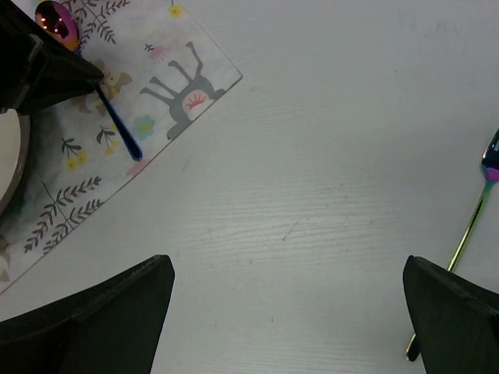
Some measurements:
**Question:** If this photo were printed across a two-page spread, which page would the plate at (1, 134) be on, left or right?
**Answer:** left

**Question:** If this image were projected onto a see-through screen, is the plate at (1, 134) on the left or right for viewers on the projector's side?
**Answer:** left

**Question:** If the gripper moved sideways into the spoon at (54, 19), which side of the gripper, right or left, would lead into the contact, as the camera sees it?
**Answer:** left

